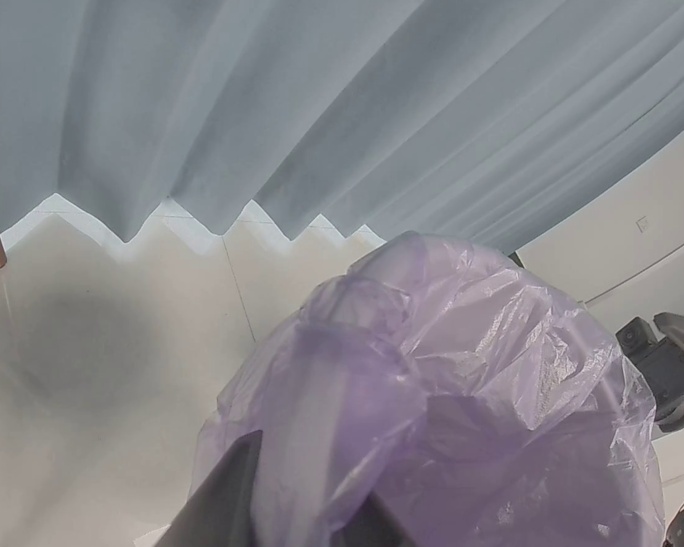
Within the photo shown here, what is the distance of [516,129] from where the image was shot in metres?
0.704

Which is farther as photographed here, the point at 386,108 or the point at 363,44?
the point at 386,108

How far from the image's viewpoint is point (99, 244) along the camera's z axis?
42.6cm

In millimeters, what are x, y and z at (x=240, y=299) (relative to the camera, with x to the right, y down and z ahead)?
(-195, 50, 593)

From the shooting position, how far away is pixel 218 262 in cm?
59.5

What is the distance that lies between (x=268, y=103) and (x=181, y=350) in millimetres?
396

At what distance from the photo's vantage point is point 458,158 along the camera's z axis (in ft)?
2.425

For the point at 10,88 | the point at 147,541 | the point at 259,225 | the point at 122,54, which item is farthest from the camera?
the point at 259,225

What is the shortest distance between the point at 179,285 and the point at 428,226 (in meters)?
0.831

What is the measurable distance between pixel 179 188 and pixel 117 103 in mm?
229

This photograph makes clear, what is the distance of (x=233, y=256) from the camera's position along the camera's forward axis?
0.631m

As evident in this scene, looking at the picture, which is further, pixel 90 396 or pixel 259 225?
pixel 259 225

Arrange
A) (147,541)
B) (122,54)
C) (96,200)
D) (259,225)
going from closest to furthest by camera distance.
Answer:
(122,54) < (147,541) < (96,200) < (259,225)

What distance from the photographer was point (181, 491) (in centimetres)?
35.2

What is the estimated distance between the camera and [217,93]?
1.209ft

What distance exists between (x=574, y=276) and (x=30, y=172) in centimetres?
254.0

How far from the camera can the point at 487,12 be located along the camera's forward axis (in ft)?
1.216

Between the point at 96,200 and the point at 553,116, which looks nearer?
the point at 96,200

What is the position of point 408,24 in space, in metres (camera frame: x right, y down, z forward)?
(0.115, -0.367, 0.405)

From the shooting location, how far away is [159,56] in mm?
238

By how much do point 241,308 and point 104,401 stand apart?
0.977ft

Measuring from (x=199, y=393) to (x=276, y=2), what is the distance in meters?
0.549

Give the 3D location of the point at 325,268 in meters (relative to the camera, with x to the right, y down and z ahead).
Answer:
(-0.041, -0.011, 0.807)
